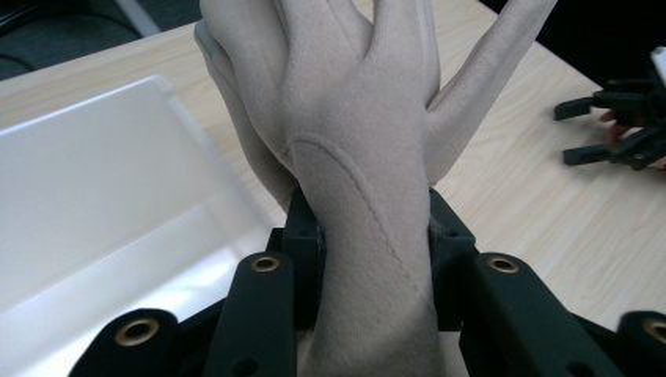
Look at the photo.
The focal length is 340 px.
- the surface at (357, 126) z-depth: 8.3cm
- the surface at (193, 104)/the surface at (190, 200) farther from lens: The surface at (193, 104)
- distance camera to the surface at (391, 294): 7.4cm
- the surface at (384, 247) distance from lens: 7.7cm
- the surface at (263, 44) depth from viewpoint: 9.8cm
